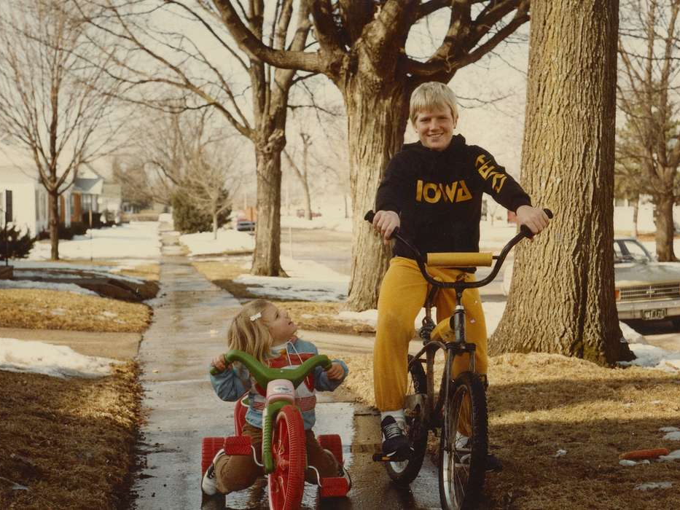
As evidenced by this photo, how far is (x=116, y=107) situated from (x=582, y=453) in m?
25.0

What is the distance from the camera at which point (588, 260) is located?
25.2 feet

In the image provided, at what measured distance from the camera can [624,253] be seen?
46.0ft

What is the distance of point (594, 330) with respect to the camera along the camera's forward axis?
303 inches

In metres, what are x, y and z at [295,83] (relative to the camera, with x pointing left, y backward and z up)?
(1.24, -23.96, 4.78)

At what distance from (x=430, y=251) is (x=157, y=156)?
62061 millimetres

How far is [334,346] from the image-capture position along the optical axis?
10141 millimetres

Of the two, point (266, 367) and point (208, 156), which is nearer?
point (266, 367)

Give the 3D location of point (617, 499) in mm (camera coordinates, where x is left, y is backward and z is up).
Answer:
(-1275, -3948, -1123)

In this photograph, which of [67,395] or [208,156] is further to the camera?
[208,156]

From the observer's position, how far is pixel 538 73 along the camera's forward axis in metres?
7.92

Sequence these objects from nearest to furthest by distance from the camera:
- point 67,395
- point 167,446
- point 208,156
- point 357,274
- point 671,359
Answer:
point 167,446, point 67,395, point 671,359, point 357,274, point 208,156

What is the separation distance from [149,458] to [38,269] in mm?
18019

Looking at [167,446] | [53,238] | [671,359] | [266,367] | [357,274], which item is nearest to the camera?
[266,367]

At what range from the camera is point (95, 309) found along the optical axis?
41.7 feet

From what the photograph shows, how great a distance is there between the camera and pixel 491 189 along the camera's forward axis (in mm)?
4223

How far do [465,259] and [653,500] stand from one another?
4.54 feet

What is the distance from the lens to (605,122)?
7.72 m

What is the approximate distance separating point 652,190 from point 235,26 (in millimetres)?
24142

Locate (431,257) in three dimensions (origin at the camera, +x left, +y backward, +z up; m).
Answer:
(-0.41, -3.84, -0.01)

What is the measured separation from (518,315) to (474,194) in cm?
372

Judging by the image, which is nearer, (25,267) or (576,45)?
(576,45)

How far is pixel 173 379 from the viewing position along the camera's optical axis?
26.1 feet
